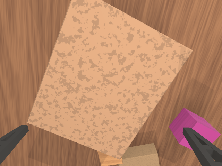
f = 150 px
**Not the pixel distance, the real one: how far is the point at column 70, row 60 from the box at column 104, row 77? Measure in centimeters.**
2.8

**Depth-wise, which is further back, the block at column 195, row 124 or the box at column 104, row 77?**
block

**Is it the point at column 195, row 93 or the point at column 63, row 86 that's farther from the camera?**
point at column 195, row 93

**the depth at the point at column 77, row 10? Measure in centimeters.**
9.7

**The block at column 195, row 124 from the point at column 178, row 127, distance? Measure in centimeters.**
2.8

